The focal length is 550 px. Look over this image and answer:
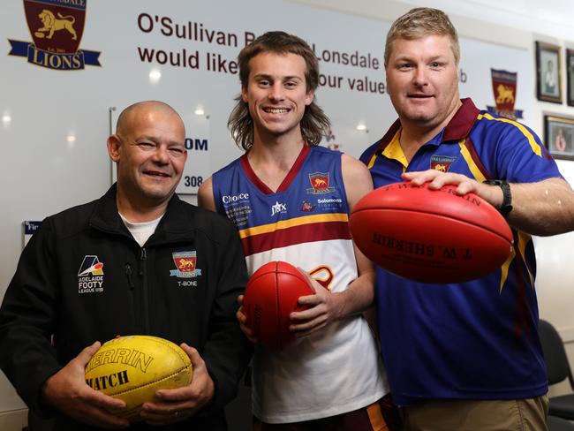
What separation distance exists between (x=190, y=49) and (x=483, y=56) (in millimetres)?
2190

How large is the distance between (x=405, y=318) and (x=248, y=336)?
47cm

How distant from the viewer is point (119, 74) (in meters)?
2.68

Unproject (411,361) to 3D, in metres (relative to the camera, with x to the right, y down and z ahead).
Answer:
(0.36, 0.42, 1.59)

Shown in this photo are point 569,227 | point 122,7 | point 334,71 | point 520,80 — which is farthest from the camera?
point 520,80

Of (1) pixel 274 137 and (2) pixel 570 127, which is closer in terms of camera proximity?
(1) pixel 274 137

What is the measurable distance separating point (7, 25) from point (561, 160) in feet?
12.4

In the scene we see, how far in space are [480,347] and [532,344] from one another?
0.57 ft

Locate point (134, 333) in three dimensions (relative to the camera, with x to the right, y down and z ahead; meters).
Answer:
(-0.40, 0.31, 1.46)

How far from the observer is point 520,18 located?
4.18 m

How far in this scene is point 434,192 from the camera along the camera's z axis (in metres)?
1.19

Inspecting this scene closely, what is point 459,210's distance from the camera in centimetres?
117

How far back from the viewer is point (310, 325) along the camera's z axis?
4.68 feet

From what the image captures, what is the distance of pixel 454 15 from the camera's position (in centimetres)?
383

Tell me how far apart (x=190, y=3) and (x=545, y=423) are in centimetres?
247

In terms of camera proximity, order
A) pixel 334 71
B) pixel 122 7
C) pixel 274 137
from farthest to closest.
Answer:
pixel 334 71 > pixel 122 7 > pixel 274 137

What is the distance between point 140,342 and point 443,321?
826 mm

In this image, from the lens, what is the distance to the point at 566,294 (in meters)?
4.15

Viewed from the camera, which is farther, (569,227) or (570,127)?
(570,127)

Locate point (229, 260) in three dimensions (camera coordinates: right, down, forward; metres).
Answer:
(-0.17, 0.13, 1.60)

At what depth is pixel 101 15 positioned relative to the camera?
8.66 ft

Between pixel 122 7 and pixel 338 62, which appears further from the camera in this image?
pixel 338 62

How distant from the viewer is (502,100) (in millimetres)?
3986
